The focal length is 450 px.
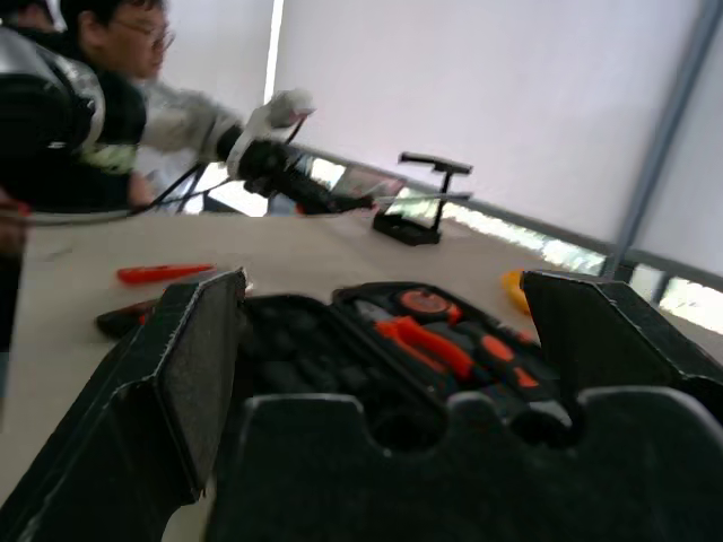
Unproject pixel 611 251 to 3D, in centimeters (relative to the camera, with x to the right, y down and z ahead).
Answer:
(49.2, -3.0, 86.8)

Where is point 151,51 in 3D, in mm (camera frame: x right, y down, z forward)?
(-413, -429, 885)

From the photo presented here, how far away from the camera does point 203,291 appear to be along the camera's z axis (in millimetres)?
75

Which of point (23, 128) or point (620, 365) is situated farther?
point (23, 128)

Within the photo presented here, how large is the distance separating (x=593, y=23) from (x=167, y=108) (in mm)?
814

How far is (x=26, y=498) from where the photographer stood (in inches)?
1.88

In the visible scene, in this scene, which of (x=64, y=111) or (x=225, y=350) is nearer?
(x=225, y=350)

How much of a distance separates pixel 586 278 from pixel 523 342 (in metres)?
0.348

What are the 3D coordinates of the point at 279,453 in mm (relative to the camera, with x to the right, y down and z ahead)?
(-8, 19, 45)

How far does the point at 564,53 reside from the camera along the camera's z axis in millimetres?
893

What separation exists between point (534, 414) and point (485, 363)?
1.071 feet

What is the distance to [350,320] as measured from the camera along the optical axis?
39.2 cm

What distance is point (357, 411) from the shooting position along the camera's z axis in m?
0.051

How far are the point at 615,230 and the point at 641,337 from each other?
0.924 metres

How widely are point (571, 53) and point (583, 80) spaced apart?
0.205 ft

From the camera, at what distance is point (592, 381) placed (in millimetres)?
75

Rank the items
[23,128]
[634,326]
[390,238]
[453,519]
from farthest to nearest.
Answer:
[390,238] → [23,128] → [634,326] → [453,519]

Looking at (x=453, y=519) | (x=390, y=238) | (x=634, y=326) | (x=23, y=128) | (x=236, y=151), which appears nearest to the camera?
(x=453, y=519)

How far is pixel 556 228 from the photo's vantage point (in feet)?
3.051

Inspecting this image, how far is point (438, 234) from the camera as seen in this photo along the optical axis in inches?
32.26

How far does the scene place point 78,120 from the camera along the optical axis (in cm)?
34.4

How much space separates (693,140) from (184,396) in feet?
3.133

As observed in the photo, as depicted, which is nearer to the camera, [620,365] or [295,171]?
[620,365]
